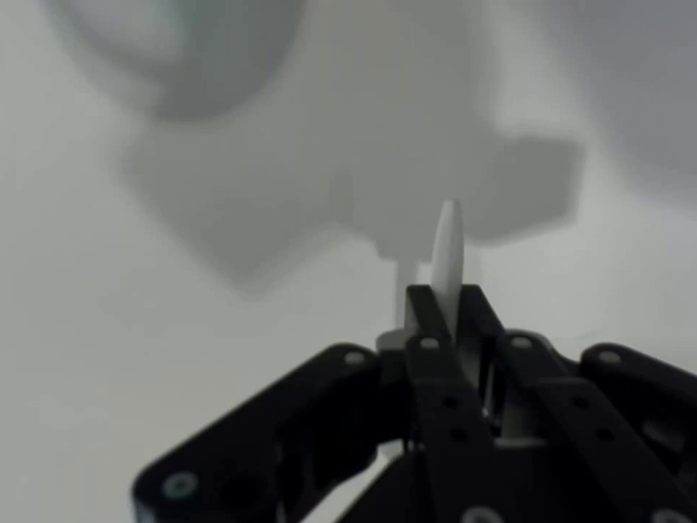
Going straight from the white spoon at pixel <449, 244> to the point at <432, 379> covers 71 mm.
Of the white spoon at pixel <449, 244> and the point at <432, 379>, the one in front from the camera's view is the point at <432, 379>.
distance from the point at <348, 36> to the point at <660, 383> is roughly 150 mm
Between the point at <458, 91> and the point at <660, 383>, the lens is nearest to the point at <660, 383>.
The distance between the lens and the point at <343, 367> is 116 mm.
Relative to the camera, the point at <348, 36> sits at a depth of 193 mm.
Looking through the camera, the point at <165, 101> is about 211 mm away.
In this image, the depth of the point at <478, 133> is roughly 197 mm.
